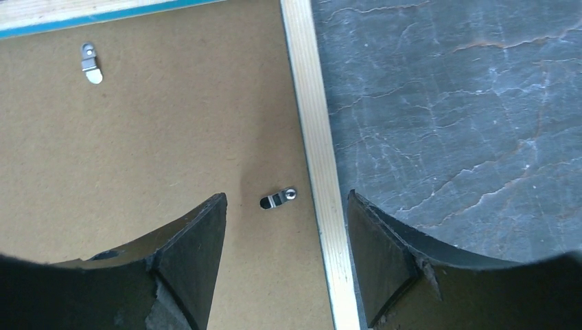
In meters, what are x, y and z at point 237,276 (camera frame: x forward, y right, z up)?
(0.187, -0.033, -0.069)

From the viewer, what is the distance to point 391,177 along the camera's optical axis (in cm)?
18.8

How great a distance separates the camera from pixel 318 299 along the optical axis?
0.625 feet

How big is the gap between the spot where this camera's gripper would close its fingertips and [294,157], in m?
0.04

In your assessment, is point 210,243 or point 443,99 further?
point 443,99

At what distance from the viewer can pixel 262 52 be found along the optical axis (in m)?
0.17

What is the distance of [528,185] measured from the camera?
19.1 centimetres

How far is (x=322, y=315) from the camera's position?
0.19 meters

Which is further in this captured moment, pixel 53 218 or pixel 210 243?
pixel 53 218

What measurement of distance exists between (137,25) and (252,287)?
17.0 cm

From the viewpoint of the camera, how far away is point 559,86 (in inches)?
7.25

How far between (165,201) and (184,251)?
10.1 centimetres

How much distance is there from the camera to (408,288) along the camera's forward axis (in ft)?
0.24

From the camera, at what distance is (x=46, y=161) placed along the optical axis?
0.17m

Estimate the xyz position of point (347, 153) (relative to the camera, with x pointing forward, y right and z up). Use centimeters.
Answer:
(18.6, 3.6, 0.8)

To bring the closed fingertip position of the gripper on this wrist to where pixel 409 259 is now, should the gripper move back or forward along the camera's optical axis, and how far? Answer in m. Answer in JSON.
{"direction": "back", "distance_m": 0.077}

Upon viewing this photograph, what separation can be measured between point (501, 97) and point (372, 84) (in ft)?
0.27

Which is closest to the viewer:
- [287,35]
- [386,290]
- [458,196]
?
[386,290]

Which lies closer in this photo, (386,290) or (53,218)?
(386,290)

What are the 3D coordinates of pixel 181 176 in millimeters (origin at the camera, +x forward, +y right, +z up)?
(177, -64, -6)

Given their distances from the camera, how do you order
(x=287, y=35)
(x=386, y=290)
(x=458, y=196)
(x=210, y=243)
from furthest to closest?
(x=458, y=196), (x=287, y=35), (x=210, y=243), (x=386, y=290)

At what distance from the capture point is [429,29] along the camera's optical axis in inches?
7.01

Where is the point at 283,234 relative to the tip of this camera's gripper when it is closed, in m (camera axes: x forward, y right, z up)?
(0.037, -0.002, -0.026)

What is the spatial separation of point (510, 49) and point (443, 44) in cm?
4.2

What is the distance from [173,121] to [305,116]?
7.7cm

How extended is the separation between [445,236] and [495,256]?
3.8cm

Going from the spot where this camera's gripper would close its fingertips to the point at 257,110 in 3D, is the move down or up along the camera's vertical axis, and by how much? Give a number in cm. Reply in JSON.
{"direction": "up", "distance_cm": 5.0}
